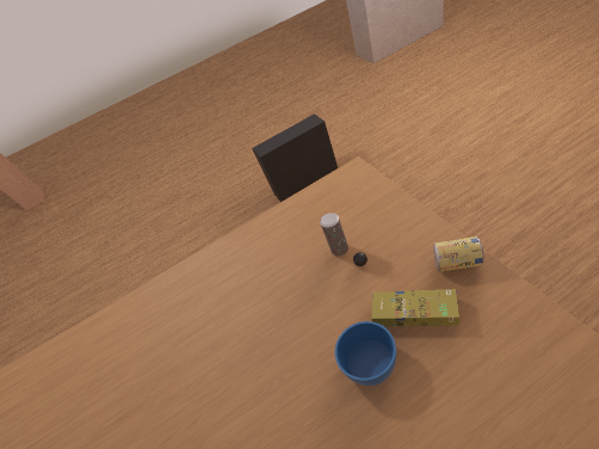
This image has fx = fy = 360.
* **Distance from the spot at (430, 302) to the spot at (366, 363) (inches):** 8.0
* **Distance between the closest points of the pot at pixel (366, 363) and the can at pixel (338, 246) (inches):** 10.2
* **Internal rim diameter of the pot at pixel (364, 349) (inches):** 4.9
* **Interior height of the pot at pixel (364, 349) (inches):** 2.6
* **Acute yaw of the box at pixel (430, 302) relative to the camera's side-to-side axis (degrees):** 10
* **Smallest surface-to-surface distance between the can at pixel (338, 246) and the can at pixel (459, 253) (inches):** 9.5
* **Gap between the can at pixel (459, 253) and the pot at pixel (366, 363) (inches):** 8.6
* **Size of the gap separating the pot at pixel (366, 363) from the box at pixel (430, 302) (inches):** 0.8
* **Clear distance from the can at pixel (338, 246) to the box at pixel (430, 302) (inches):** 7.2
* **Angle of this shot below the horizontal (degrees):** 43
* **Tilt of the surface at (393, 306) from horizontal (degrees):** 0
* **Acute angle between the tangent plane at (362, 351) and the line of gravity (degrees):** 90
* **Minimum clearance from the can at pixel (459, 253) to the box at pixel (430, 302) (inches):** 2.5
